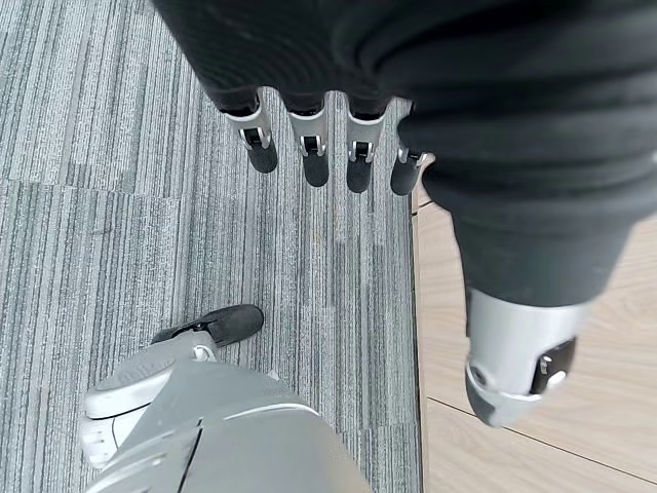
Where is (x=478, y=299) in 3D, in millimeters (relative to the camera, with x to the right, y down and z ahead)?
(34, 9, 77)

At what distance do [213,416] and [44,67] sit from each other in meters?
0.69

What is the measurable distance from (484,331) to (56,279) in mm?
626

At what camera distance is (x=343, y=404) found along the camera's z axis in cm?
64.0

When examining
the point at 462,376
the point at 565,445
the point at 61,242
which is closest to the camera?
the point at 565,445

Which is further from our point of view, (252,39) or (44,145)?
(44,145)

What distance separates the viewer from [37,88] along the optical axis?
0.52 metres

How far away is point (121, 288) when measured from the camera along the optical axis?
52.6 cm

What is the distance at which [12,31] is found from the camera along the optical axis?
518 millimetres

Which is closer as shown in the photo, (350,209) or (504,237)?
(504,237)

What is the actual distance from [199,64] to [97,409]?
0.29 m

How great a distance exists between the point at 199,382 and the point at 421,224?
61.9 centimetres

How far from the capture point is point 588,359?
15.57 inches

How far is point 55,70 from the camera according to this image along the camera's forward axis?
534 millimetres

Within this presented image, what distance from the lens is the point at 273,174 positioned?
0.65 m

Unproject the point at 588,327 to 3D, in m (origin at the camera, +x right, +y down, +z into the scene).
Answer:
(0.312, 0.080, 0.398)

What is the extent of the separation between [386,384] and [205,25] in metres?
0.70

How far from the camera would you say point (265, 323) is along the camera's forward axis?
1.981 ft

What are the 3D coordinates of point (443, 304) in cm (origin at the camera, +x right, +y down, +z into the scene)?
(22.5, 8.6, 66.7)

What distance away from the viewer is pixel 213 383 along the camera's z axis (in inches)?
7.88

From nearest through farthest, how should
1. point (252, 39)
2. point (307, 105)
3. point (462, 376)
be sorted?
point (252, 39)
point (307, 105)
point (462, 376)

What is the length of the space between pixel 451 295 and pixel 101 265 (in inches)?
24.86

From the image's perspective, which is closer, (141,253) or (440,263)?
(141,253)
